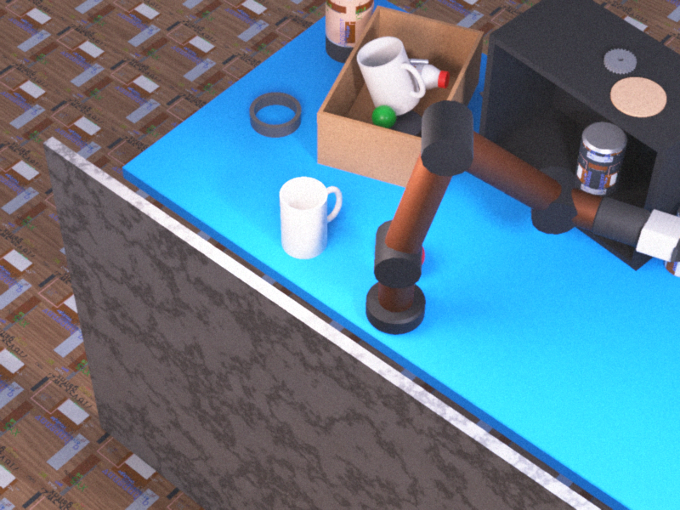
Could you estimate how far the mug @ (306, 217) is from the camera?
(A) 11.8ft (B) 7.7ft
(B)
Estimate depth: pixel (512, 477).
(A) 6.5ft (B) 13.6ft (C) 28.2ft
(A)
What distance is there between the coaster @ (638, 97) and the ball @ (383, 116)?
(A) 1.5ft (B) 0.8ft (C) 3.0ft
(A)
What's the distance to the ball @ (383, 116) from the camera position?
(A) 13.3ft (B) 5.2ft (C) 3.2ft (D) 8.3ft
(D)
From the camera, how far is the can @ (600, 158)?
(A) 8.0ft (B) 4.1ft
(A)
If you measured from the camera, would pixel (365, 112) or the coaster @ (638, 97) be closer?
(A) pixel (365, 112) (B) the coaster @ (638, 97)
(B)
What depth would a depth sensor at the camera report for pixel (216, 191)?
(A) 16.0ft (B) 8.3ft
(B)
